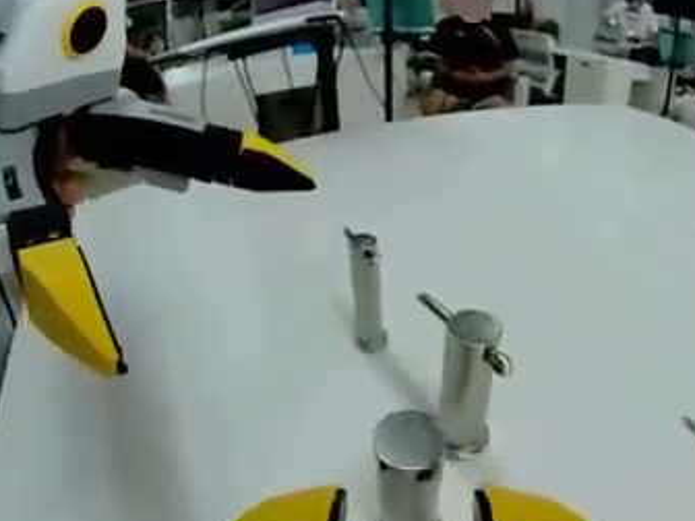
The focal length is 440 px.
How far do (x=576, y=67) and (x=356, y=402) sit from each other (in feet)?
11.911

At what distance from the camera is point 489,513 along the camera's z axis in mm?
80

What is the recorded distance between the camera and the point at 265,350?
236 mm

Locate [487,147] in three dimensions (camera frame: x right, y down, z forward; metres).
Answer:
(0.176, -0.147, 0.530)

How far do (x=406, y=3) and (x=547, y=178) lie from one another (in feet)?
5.025

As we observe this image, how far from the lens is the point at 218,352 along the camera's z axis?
0.237 metres

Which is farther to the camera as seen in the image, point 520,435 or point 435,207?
point 435,207

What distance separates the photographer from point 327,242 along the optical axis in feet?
1.105

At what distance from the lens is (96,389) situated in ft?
0.708

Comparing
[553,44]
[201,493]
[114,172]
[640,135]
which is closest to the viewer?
[201,493]

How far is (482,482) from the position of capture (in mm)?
154

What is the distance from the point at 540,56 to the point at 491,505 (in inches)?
153.85

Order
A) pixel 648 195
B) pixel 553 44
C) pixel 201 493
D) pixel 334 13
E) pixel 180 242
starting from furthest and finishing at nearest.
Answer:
1. pixel 553 44
2. pixel 334 13
3. pixel 648 195
4. pixel 180 242
5. pixel 201 493

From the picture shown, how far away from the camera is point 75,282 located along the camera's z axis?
12.7 centimetres

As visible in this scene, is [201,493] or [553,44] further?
[553,44]

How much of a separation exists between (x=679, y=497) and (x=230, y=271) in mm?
306

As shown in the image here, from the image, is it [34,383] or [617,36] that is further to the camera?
[617,36]

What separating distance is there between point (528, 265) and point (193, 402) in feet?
0.760

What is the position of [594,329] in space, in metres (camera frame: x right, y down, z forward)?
(0.144, 0.039, 0.225)

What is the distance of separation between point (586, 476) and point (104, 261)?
1.264 feet

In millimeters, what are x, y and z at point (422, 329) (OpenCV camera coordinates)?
(42, 39, 240)

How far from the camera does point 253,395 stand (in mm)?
207

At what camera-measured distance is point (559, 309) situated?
24.5cm
